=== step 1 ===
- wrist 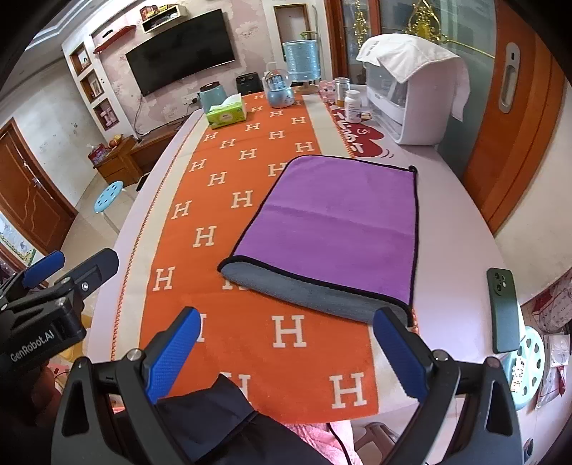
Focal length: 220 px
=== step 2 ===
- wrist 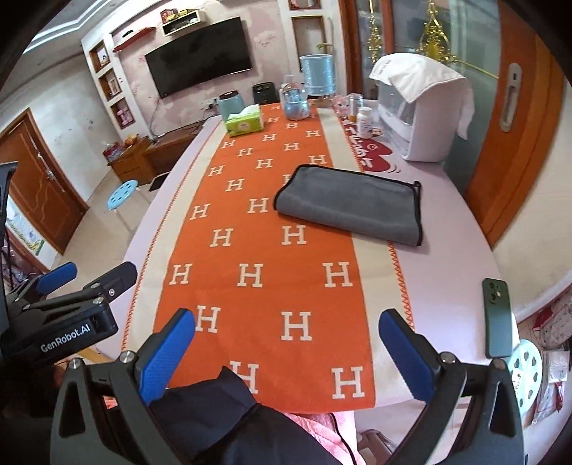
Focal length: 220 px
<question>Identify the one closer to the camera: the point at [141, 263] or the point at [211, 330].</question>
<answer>point at [211, 330]</answer>
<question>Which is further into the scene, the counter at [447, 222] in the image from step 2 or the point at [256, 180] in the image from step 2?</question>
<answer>point at [256, 180] in the image from step 2</answer>
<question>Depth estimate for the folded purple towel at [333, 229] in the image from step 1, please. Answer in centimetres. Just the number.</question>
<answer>36.1</answer>
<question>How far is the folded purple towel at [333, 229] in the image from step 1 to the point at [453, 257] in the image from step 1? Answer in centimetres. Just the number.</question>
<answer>22.5</answer>
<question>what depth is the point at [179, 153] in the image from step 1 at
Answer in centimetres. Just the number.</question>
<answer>62.9</answer>
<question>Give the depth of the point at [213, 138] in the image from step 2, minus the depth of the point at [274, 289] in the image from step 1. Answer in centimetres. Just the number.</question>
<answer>46.8</answer>
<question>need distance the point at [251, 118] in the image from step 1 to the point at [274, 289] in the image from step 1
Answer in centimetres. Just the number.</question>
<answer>65.2</answer>
